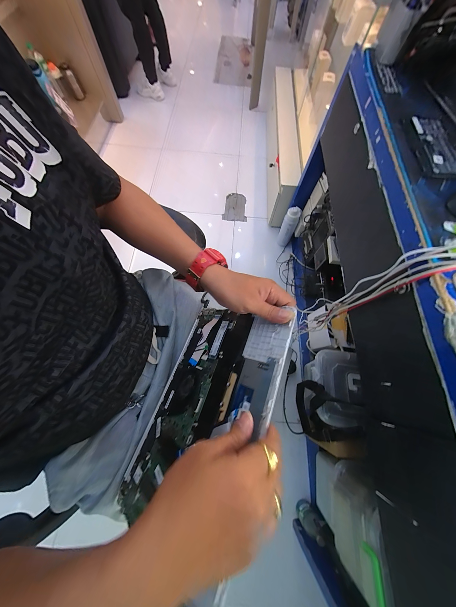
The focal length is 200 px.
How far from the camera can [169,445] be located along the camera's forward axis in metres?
0.298

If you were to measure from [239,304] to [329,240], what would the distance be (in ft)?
2.531

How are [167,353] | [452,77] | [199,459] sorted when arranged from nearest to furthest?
[199,459]
[167,353]
[452,77]

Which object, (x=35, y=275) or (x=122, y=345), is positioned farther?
(x=122, y=345)

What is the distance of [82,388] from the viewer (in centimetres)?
26.8

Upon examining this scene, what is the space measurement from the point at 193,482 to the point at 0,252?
257mm

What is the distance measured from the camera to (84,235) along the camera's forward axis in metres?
0.235

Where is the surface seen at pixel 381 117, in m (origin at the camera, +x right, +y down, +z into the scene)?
(0.362, -0.439, 0.461)

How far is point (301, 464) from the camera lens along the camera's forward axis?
869mm

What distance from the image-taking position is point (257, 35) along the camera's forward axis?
1.500 metres

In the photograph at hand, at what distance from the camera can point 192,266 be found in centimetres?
29.9

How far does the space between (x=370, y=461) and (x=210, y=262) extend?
0.749m

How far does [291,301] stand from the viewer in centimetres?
27.8

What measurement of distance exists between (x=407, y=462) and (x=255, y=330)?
0.634 m

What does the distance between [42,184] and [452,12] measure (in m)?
0.943

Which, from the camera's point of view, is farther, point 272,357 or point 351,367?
point 351,367

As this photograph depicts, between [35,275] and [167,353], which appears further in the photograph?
[167,353]

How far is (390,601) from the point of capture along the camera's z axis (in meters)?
0.371

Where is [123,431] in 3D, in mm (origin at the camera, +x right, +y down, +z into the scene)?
(-189, 232, 355)

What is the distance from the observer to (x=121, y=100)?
1941 mm

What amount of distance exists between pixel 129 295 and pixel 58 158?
6.72 inches

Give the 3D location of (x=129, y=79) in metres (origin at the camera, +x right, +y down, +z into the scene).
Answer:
(-0.942, -2.142, 1.865)

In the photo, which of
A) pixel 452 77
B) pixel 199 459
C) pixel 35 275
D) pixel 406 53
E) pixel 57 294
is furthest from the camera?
pixel 452 77
